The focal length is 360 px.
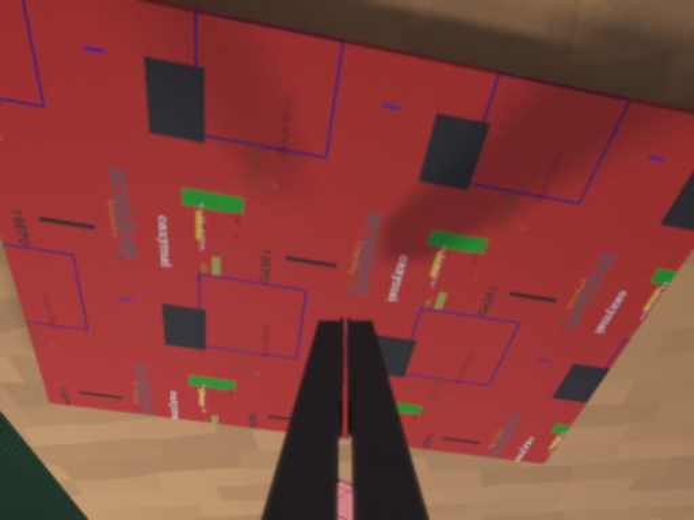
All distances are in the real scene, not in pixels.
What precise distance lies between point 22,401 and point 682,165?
29.3cm

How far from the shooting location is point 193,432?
19.2cm

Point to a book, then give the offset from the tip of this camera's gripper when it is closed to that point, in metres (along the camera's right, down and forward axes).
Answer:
(324, 207), offset (-0.007, -0.040, 0.009)

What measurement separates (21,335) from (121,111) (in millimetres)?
125

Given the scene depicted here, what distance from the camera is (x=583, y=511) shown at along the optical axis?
0.22 meters

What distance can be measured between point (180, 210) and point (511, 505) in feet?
0.82

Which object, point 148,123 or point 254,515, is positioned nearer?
point 148,123

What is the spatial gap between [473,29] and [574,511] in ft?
0.89

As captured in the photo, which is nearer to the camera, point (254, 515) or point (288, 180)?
point (288, 180)

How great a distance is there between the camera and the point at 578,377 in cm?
15.3

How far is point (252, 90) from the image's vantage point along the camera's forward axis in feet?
0.34

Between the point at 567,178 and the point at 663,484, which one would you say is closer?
the point at 567,178

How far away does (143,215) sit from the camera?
0.396ft

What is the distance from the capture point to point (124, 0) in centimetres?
9.3

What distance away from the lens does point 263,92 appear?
0.338ft

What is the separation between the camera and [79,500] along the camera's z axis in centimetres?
22.2

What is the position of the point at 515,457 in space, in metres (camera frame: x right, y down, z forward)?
(0.083, 0.096, 0.177)

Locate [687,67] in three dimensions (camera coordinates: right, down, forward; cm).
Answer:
(10.5, -5.9, 11.1)
